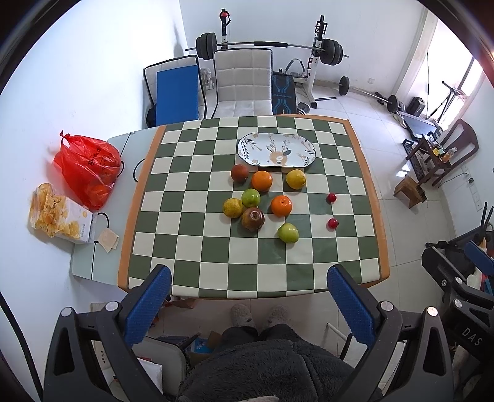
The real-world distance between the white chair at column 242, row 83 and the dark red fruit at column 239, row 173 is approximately 947 millimetres.
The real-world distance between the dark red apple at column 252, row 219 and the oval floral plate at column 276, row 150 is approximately 285 millimetres.
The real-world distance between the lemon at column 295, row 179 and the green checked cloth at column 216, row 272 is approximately 355 millimetres.
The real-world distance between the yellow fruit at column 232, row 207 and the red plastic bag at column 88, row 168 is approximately 520 millimetres.
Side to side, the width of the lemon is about 63 millimetres.
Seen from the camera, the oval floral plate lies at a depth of 642 millimetres.
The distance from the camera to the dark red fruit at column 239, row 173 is 562 millimetres.
